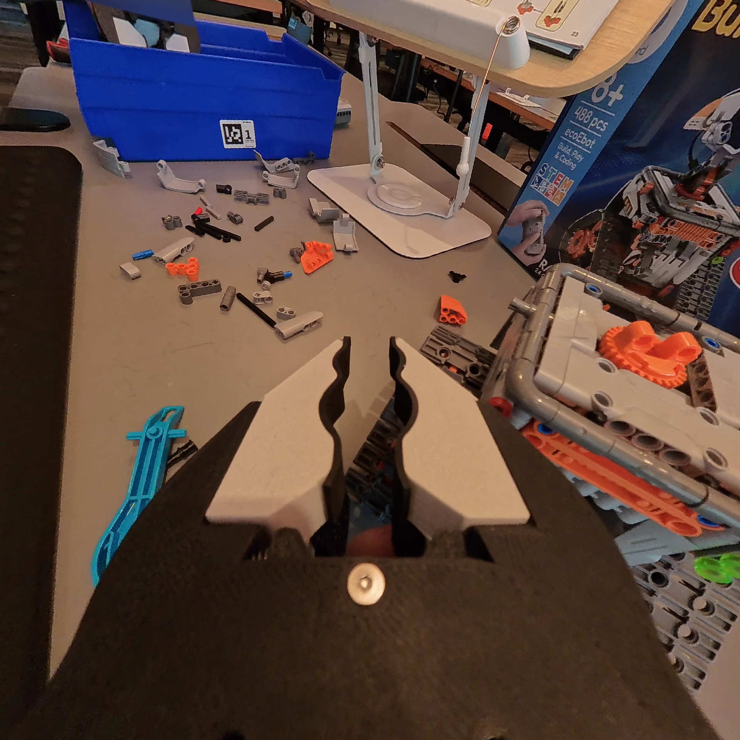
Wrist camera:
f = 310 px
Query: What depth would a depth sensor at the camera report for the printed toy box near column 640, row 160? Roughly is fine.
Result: Approx. 0.25 metres.
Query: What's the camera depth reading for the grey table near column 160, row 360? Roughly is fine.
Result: Approx. 0.21 metres.
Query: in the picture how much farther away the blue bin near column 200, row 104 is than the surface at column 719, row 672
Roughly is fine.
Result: Approx. 0.20 metres.
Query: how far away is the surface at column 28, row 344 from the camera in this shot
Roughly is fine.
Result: Approx. 0.18 metres.
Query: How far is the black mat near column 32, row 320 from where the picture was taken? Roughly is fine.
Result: Approx. 0.19 metres.
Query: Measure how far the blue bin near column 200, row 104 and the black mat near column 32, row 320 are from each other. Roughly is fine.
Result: Approx. 0.32 metres.
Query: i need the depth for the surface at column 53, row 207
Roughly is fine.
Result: Approx. 0.26 metres.
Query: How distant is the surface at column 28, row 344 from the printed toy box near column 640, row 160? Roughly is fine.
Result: Approx. 0.45 metres.
